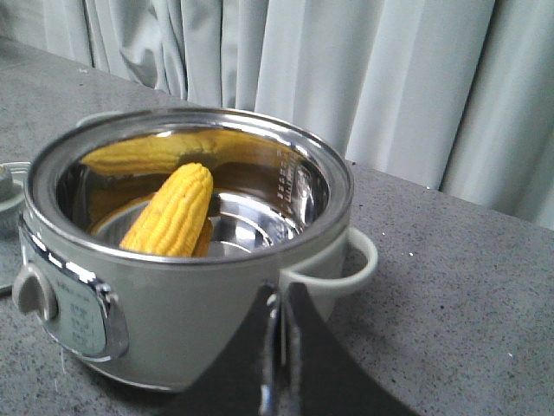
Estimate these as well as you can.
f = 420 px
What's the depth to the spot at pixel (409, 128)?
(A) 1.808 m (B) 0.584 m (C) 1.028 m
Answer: (B) 0.584 m
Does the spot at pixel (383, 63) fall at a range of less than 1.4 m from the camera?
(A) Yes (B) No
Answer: (A) Yes
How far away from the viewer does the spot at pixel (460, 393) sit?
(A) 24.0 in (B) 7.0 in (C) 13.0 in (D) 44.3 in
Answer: (C) 13.0 in
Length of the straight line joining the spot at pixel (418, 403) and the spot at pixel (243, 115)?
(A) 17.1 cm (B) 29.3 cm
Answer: (B) 29.3 cm
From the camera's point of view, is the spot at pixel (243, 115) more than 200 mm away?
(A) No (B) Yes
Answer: (B) Yes
